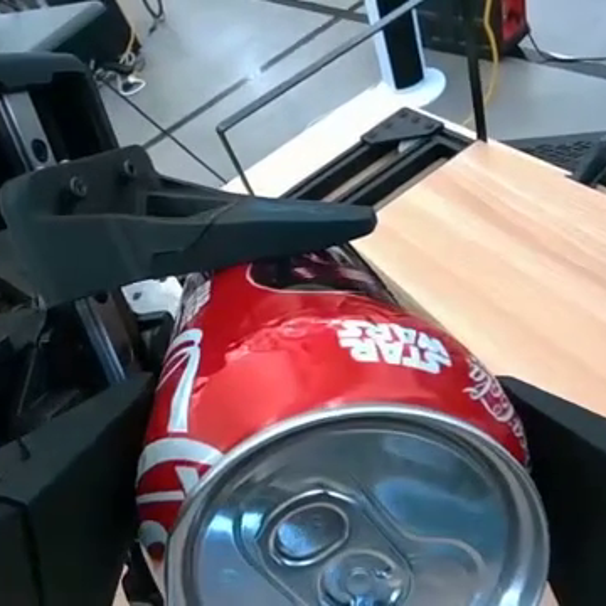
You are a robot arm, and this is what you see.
Is the gap between the fingertips and the red Coke can at <337, 490> smaller than 19 millimeters?
1: No
2: Yes
Answer: 1
